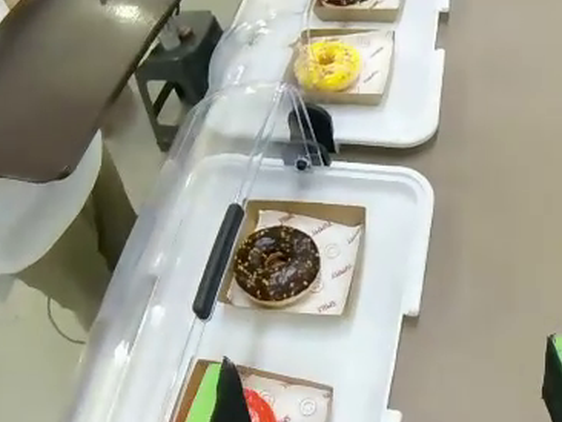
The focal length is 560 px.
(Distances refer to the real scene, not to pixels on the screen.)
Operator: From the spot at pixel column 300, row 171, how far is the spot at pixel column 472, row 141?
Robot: ~222 millimetres
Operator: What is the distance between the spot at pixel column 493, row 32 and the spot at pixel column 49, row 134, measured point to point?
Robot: Looks like 633 millimetres.
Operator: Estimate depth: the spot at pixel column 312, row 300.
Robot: 585 millimetres.
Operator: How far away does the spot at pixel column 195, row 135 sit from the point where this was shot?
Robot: I'd estimate 536 millimetres.
